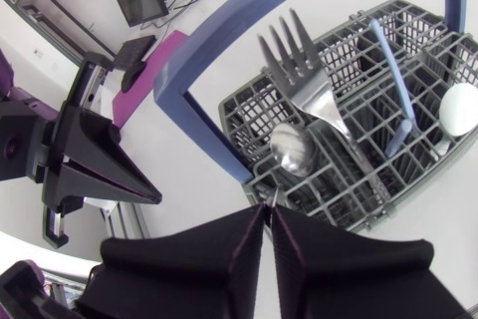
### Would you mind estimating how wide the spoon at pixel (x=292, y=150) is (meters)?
0.023 meters, roughly.

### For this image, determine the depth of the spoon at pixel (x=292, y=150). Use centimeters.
12.4 centimeters.

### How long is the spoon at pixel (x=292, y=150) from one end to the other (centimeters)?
I'd guess 3.3 centimeters.

